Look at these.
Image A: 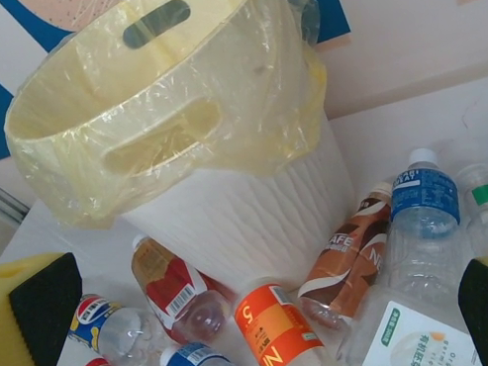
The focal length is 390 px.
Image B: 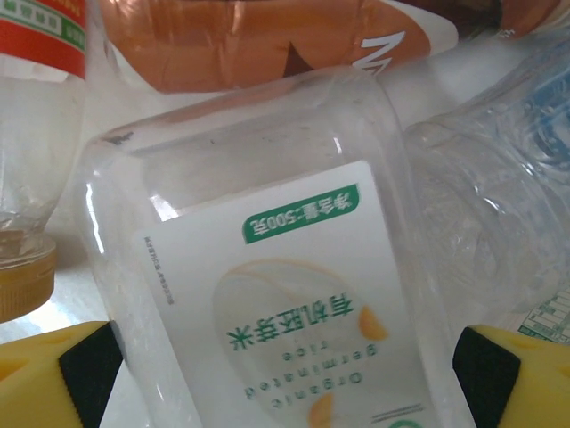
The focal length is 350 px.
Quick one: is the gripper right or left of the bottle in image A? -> left
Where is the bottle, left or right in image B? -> right
